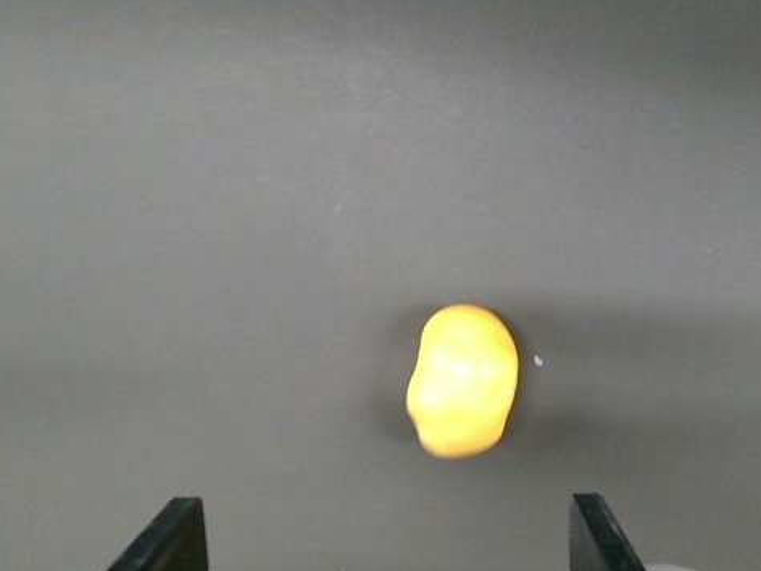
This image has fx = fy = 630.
1. What's the along-axis gap between the gripper tips and the lumpy yellow potato near (461,389) (meters)? Roughly is fine. Tell me briefly.
Roughly 0.20 metres ahead of the tips.
2. Align with the lumpy yellow potato near (461,389): left or right? Tell me briefly.
Going by the photo, right.
